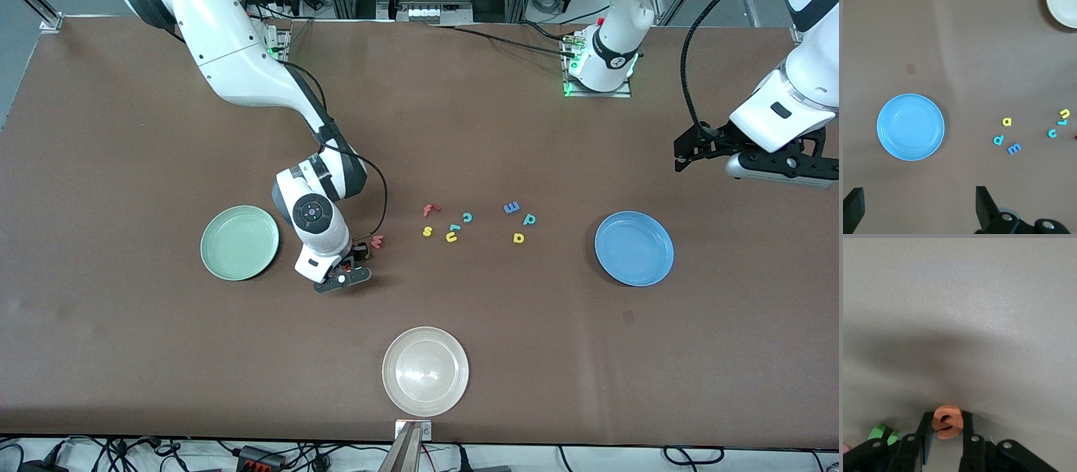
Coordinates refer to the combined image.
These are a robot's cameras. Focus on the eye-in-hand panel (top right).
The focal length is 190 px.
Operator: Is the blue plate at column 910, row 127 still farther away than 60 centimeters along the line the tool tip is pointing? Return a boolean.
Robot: False
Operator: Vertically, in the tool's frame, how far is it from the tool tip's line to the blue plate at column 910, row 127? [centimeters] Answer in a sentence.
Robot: To bring the jaws onto the blue plate at column 910, row 127 vertically in the wrist view, the gripper should travel 0.3 centimeters up.
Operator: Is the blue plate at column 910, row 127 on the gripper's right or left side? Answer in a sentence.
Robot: To reach the blue plate at column 910, row 127, the hand has to go left.
